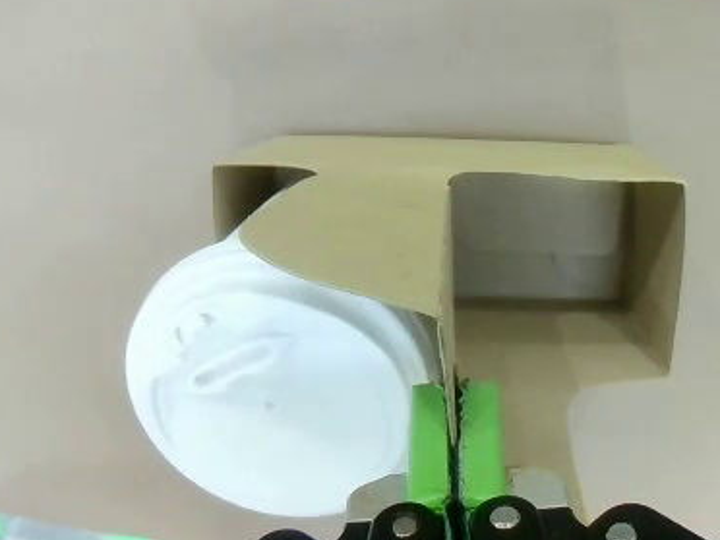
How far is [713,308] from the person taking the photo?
339 mm

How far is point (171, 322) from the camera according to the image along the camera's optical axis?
0.620 ft

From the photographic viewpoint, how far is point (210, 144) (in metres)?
0.353

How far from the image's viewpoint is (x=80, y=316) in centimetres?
39.7

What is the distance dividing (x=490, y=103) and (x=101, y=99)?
20.5 cm

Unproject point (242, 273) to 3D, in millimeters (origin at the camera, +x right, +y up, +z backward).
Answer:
(-31, -1, -183)

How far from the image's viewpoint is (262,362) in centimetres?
18.5

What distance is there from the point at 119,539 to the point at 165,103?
17.64 inches

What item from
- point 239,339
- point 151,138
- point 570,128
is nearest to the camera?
point 239,339

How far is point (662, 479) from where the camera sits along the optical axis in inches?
14.69

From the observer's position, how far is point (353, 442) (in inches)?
7.45

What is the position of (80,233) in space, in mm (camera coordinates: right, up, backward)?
(-160, 20, -380)

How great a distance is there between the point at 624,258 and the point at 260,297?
0.225m

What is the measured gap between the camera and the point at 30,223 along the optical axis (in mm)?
384

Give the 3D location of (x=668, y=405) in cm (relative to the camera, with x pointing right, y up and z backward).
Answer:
(17.0, -7.7, -35.9)

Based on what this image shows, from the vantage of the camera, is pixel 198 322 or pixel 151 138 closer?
pixel 198 322

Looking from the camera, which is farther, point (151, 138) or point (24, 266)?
point (24, 266)

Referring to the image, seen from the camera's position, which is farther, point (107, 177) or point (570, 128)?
point (107, 177)

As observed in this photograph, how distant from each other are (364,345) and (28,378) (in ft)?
1.069

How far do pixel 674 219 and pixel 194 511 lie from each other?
33.4 cm

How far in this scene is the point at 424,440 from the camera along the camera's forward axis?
5.25 inches

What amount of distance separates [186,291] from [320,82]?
0.180m

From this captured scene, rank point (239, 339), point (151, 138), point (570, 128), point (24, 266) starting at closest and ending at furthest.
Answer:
point (239, 339), point (570, 128), point (151, 138), point (24, 266)
